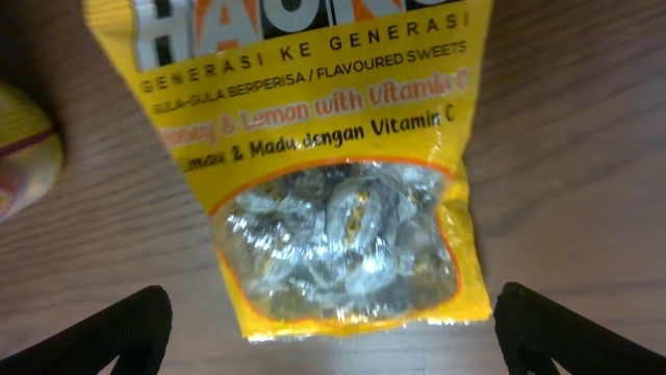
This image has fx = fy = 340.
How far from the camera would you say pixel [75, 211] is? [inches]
6.0
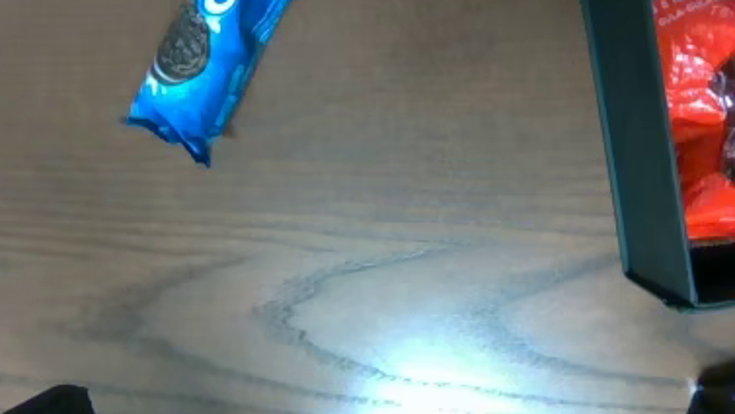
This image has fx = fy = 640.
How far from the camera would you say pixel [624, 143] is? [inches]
11.5
